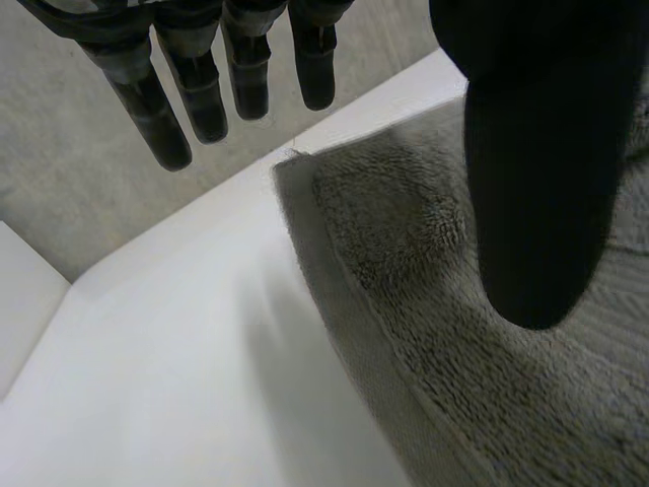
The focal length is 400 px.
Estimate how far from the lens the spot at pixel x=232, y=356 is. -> 0.23 meters
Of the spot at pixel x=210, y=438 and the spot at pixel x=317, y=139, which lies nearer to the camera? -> the spot at pixel x=210, y=438
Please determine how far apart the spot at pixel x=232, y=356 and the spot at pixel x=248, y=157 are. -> 0.40 meters
